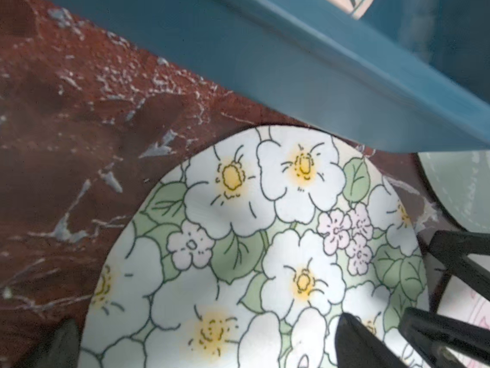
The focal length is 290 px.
[INFO] jaws-to-floral coaster located at [269, 239] translation: Right: 28 millimeters; up: 1 millimeter; forward: 38 millimeters
